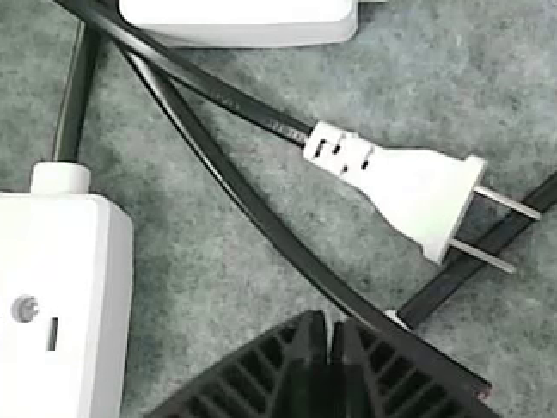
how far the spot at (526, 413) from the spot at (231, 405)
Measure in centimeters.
Around 8.3 cm.
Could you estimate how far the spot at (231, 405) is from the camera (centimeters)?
Around 10.9 cm.
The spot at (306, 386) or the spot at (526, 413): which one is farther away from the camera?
The spot at (526, 413).
